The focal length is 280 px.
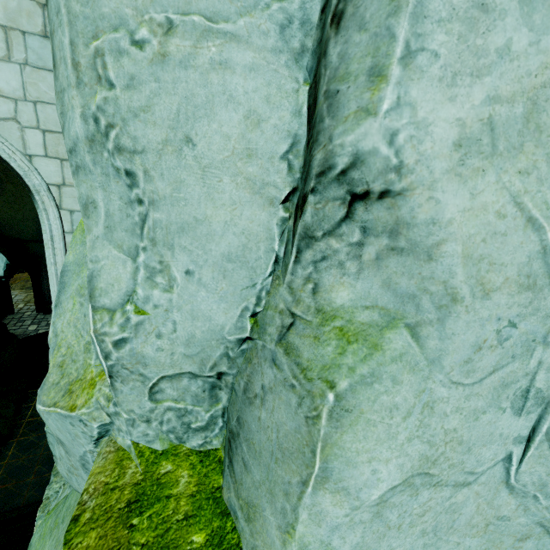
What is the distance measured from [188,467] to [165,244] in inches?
36.4

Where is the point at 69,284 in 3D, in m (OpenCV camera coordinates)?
(-1.09, 0.05, 1.45)

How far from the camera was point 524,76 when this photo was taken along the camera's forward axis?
27.6 inches

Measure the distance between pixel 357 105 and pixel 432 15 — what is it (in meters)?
0.25

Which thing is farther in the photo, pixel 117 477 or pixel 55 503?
pixel 55 503

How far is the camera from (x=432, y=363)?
81cm

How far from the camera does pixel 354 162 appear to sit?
0.73m

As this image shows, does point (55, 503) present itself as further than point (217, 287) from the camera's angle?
Yes

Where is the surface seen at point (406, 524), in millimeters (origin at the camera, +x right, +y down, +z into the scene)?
(432, 818, 901)

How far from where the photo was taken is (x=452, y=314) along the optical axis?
2.55 ft

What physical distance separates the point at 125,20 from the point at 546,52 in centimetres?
117

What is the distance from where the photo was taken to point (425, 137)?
2.29 ft

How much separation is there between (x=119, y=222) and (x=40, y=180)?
4.84 metres

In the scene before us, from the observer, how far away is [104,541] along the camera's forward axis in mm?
950

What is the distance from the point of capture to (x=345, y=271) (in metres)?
0.87

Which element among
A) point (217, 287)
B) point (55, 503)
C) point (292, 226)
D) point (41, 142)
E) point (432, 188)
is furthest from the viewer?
point (41, 142)

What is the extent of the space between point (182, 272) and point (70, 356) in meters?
0.85

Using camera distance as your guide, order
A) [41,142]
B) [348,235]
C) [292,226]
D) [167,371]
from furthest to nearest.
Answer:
[41,142]
[167,371]
[292,226]
[348,235]

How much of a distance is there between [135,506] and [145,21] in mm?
1660

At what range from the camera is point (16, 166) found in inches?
170

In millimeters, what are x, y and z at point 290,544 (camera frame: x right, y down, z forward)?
(48, 806, 822)

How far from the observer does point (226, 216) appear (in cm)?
99

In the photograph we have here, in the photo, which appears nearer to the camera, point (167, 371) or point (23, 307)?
point (167, 371)
